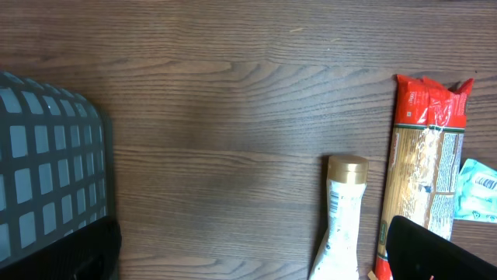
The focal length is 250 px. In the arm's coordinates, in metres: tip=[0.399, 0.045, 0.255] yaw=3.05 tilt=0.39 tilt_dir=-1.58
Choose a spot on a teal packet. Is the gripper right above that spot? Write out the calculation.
Teal packet: pixel (475, 203)
Where the gripper would land: (255, 152)
Error right in the picture ≈ 0.291 m
Error up in the picture ≈ -0.060 m
Picture right, in the arm's axes = (cos(yaw), sin(yaw)) = (cos(3.05), sin(3.05)) = (-0.996, 0.091)
Picture up, in the arm's axes = (-sin(yaw), cos(yaw)) = (-0.091, -0.996)
Move = error right · picture right + error up · picture up = 0.291 · (-0.996, 0.091) + (-0.060) · (-0.091, -0.996) = (-0.284, 0.086) m
New position = tip + move = (0.399, 0.045) + (-0.284, 0.086) = (0.115, 0.131) m
Distance to move = √((-0.284)² + 0.086²) = 0.297 m
Lined up (within 0.02 m)? 0.297 ≥ 0.02, so no
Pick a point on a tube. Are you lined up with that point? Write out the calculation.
Tube: pixel (335, 263)
Where the gripper would land: (255, 152)
Error right in the picture ≈ 0.106 m
Error up in the picture ≈ -0.137 m
Picture right, in the arm's axes = (cos(yaw), sin(yaw)) = (cos(3.05), sin(3.05)) = (-0.996, 0.091)
Picture up, in the arm's axes = (-sin(yaw), cos(yaw)) = (-0.091, -0.996)
Move = error right · picture right + error up · picture up = 0.106 · (-0.996, 0.091) + (-0.137) · (-0.091, -0.996) = (-0.093, 0.146) m
New position = tip + move = (0.399, 0.045) + (-0.093, 0.146) = (0.306, 0.191) m
Distance to move = √((-0.093)² + 0.146²) = 0.173 m
Lined up (within 0.02 m)? 0.173 ≥ 0.02, so no
